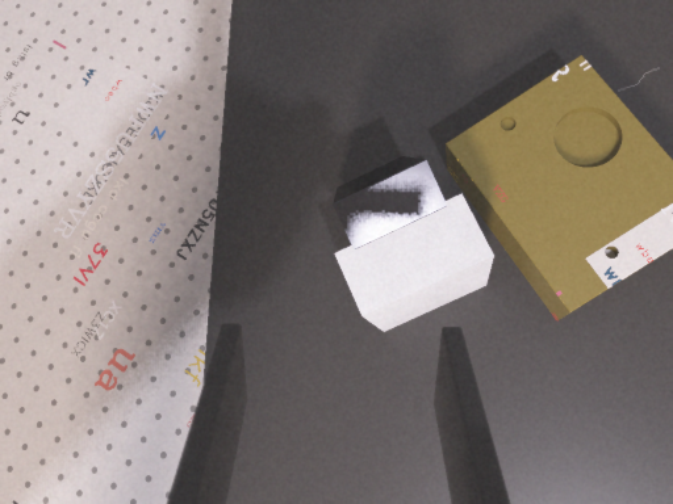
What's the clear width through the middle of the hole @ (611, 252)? 0.6 centimetres
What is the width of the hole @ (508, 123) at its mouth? 0.8 centimetres
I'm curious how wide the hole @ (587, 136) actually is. 3.2 centimetres
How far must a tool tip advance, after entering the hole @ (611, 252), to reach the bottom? 0.8 centimetres
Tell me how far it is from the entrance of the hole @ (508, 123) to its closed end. 0.3 centimetres
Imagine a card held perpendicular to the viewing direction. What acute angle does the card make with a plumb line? 73°
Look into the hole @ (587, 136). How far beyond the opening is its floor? 0.6 centimetres
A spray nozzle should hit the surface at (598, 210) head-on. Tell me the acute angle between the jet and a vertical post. 0°
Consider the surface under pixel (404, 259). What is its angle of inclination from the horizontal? 0°
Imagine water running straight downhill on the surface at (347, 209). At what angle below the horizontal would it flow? 24°
